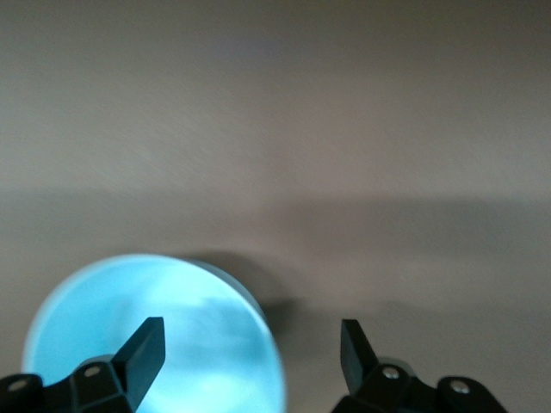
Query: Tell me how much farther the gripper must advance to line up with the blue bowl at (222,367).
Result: 0.6 in
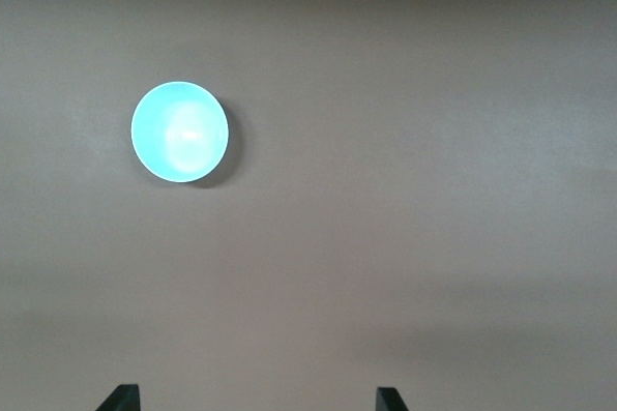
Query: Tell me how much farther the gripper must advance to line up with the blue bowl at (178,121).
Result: 15.1 in
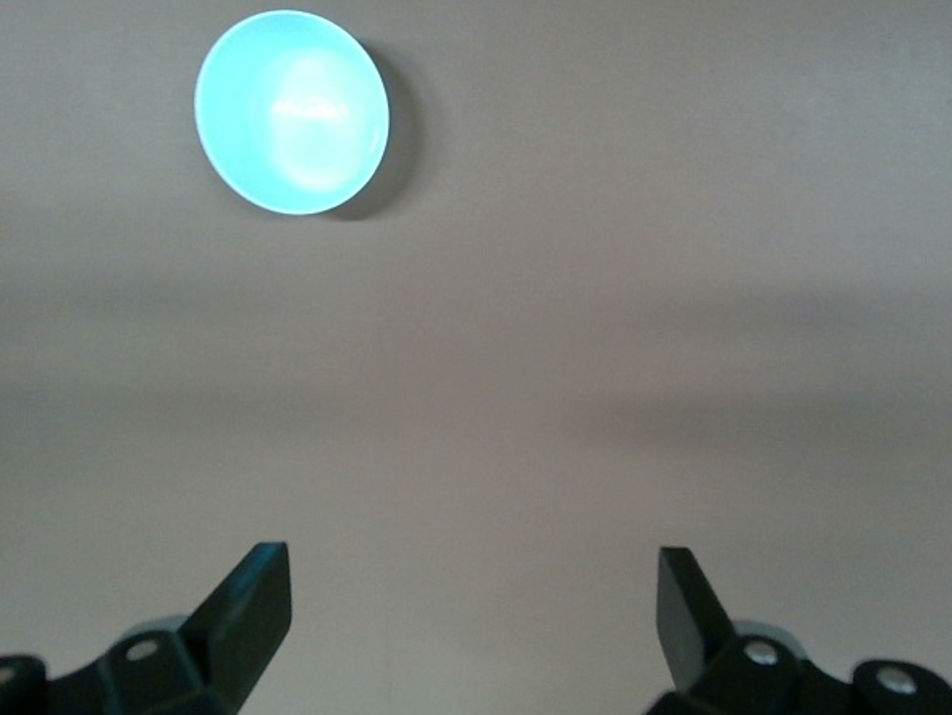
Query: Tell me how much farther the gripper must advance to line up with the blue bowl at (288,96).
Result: 10.9 in
